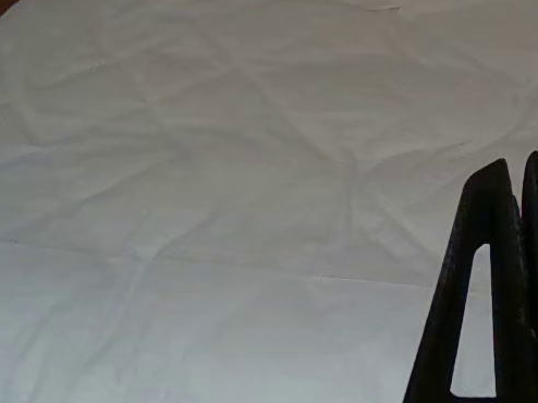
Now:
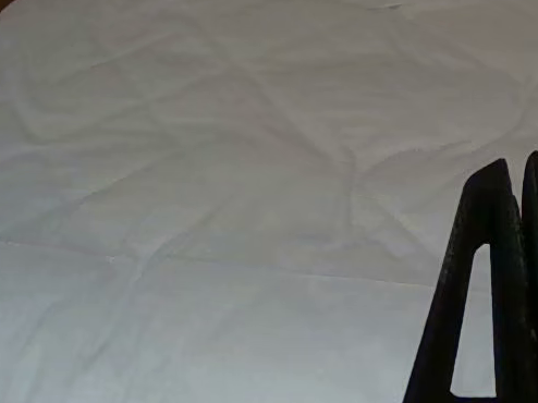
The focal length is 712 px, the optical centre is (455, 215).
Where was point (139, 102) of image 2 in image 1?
[141, 104]
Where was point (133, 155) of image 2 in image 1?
[134, 156]
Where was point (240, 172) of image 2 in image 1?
[241, 174]
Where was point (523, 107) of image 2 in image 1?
[523, 108]
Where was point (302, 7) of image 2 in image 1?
[303, 8]
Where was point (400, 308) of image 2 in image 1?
[400, 309]
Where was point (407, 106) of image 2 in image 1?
[408, 107]
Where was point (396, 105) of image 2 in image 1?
[397, 106]
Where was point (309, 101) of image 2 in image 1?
[310, 103]
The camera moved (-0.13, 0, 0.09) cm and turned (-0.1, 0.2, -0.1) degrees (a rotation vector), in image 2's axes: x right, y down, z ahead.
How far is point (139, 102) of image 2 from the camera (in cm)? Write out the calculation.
Match in image 1: (141, 104)
Lens distortion: small
With the camera's turn undone = (141, 104) rotated by (0.1, -0.2, 0.1) degrees = (138, 102)
Disparity in x = 138 - 139 = -1 px, too small to triangulate
Depth by eye ≈ 71.7 cm
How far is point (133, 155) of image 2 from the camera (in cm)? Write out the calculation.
Match in image 1: (134, 156)
Lens distortion: small
With the camera's turn undone = (134, 156) rotated by (0.1, -0.2, 0.1) degrees = (131, 154)
Disparity in x = 131 - 133 = -2 px, too small to triangulate
Depth by eye ≈ 66.0 cm
